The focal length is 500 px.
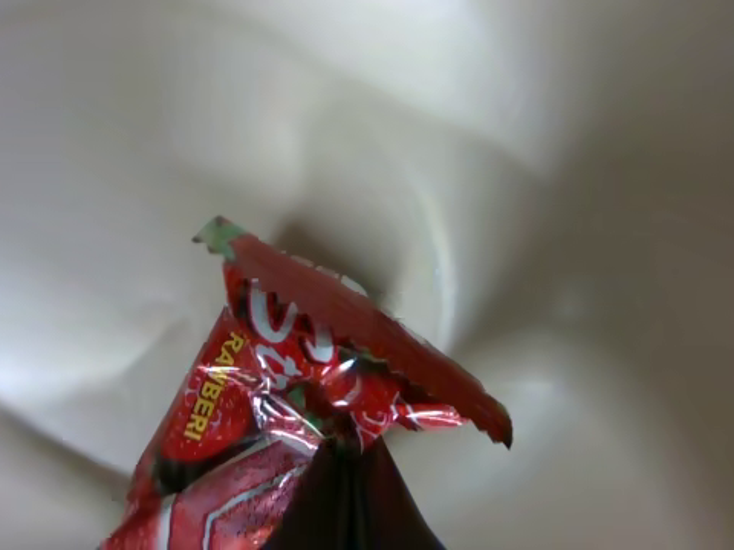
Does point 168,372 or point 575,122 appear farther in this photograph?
point 168,372

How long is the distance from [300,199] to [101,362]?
6.1 centimetres

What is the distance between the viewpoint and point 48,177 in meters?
0.090

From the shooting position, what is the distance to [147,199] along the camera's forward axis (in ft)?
0.303

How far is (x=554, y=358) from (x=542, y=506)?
47mm

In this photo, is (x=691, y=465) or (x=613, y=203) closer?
(x=613, y=203)

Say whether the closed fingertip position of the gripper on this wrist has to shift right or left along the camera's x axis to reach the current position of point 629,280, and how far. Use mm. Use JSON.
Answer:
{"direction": "right", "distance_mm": 55}

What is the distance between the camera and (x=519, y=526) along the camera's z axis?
13.3 centimetres

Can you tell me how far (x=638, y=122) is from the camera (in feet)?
0.284

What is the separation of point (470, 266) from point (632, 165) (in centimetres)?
3.4

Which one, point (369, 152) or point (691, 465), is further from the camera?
point (691, 465)

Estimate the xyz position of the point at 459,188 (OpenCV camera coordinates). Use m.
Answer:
(0.017, -0.016, 0.092)

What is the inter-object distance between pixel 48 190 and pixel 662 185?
114 mm

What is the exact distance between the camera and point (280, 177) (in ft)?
0.298

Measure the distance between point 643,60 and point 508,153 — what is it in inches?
1.01

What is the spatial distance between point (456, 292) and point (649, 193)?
0.131 feet

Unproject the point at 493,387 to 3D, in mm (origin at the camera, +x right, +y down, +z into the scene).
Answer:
(28, 25, 113)

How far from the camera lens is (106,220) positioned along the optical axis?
9.4 centimetres

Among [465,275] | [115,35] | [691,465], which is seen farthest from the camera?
[691,465]

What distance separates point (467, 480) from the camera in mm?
126

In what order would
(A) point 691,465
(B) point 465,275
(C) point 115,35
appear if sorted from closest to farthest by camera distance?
(C) point 115,35
(B) point 465,275
(A) point 691,465

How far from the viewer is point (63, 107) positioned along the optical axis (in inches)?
3.34

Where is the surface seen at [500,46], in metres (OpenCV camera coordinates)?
(0.022, -0.038, 0.082)

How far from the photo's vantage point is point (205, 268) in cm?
10.0

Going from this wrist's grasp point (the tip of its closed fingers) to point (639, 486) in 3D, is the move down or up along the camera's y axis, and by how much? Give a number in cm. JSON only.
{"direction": "down", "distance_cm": 2.0}

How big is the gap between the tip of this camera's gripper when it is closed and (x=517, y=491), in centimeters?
5.7

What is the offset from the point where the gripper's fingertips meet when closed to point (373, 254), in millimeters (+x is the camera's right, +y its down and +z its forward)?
(4, -38, 3)
